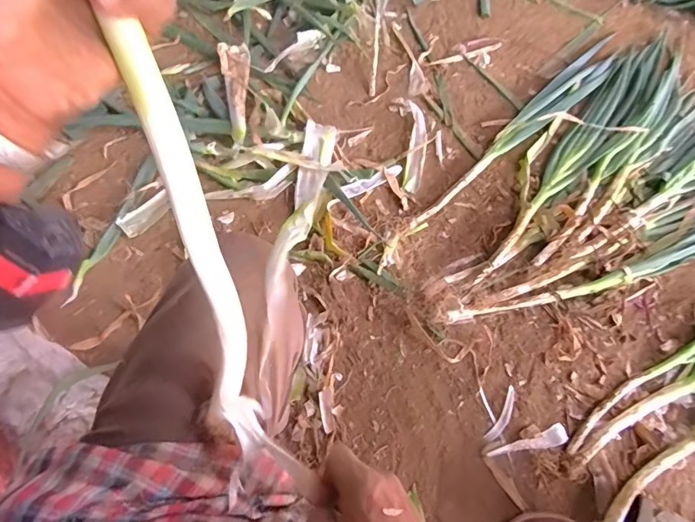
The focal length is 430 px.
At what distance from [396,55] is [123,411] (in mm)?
1034

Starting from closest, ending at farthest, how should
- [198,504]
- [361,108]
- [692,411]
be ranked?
1. [198,504]
2. [692,411]
3. [361,108]

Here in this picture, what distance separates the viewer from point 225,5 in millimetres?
1081

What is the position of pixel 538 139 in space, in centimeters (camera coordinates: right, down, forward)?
(44.7, -28.3, 100.7)

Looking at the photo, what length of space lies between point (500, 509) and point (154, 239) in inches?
31.07

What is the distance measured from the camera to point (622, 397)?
0.79 meters

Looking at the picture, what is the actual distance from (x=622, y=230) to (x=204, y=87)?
96.8cm

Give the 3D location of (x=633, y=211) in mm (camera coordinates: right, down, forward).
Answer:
(605, -104, 911)

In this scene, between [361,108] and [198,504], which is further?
[361,108]

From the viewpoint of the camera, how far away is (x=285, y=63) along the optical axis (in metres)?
1.03

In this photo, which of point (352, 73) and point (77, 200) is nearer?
point (77, 200)

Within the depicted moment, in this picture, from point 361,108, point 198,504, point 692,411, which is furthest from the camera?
point 361,108

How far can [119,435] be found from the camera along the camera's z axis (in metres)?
0.36

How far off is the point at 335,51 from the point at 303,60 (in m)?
0.08

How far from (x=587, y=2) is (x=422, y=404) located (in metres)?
1.26

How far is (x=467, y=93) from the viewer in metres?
1.08

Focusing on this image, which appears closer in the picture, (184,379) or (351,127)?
(184,379)

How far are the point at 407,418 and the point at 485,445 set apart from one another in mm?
141

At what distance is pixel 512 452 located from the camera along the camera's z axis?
0.74 m

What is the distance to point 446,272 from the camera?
86.0cm

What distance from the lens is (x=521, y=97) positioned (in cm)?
108.4

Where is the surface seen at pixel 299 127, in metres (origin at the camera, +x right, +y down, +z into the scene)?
(-0.109, -0.301, 0.974)

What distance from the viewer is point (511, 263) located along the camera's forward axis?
877 mm
